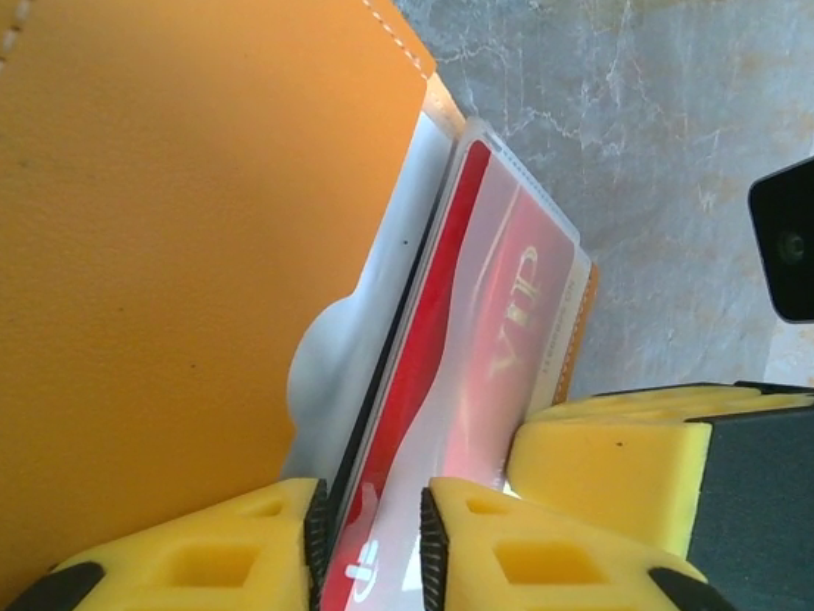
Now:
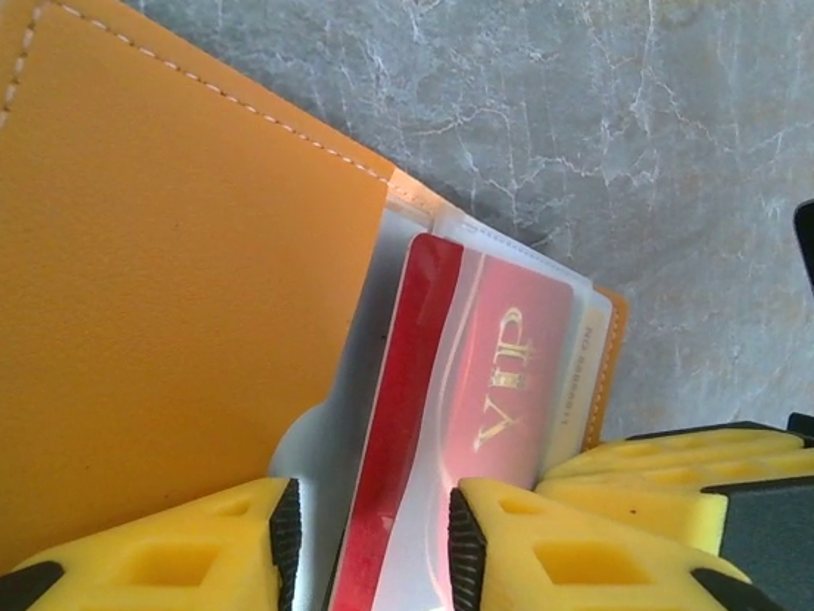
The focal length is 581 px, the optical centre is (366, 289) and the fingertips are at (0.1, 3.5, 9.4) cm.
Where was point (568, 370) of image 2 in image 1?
[555, 319]
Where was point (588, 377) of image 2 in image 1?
[565, 332]
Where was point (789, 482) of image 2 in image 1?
[766, 412]
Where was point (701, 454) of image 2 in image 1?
[670, 401]
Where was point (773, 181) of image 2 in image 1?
[709, 176]
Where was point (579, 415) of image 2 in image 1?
[554, 369]
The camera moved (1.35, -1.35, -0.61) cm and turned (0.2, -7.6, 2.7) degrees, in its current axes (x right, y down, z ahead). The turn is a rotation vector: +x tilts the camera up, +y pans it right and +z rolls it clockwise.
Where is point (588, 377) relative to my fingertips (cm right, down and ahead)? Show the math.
Same point in image 1: (565, 332)
Lens distortion: small
With the camera's turn undone = (565, 332) rotated by (-0.2, 7.6, -2.7) degrees = (658, 325)
Shift in x = 658 - 588 = 70 px
Pixels from centre = 658 - 366 = 292 px
Depth = (focal length * move right - pixels from centre * move ahead) / shift = (581 * 1.35 - 292 * (-0.61)) / 70 = (784.35 - (-178.12)) / 70 = 962.47 / 70 = 13.7 cm
Right of the camera = (x - centre x) * depth / focal length = (588 - 366) * 13.7 / 581 = 5.2 cm
Down from the camera = (y - centre y) * depth / focal length = (377 - 289) * 13.7 / 581 = 2.1 cm
From the fingertips = (right, down, depth) - fingertips = (5.2, 2.1, 13.7) - (0.1, 3.5, 9.4) = (5.1, -1.4, 4.3) cm
Is that point where the fingertips would close? no
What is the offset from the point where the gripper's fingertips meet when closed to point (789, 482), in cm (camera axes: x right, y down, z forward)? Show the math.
Same point in image 1: (766, 412)
Lens distortion: small
With the camera's turn undone = (766, 412) rotated by (-0.2, 7.6, -2.7) degrees = (899, 405)
Shift in x = 899 - 789 = 110 px
Pixels from centre = 899 - 366 = 533 px
Depth = (focal length * move right - pixels from centre * move ahead) / shift = (581 * 1.35 - 533 * (-0.61)) / 110 = (784.35 - (-325.13)) / 110 = 1109.48 / 110 = 10.1 cm
Right of the camera ~ 7.5 cm
Down from the camera ~ 3.4 cm
From the fingertips = (right, down, depth) - fingertips = (7.5, 3.4, 10.1) - (0.1, 3.5, 9.4) = (7.4, -0.1, 0.7) cm
Is that point where the fingertips would close? no
